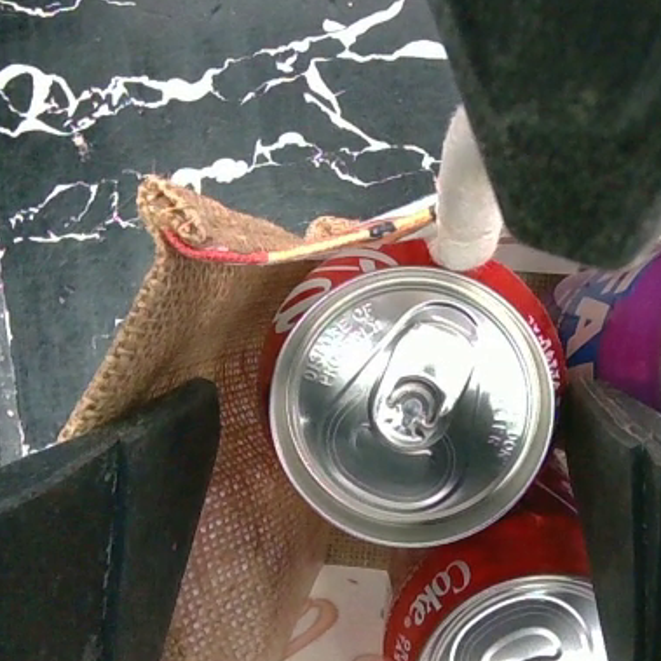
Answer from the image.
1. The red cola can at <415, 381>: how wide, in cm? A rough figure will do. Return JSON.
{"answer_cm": 6}
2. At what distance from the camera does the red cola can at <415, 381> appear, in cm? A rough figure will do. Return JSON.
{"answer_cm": 13}
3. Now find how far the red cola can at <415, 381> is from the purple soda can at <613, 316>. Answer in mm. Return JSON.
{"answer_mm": 46}
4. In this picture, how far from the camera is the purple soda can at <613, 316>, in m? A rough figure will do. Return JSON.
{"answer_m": 0.14}
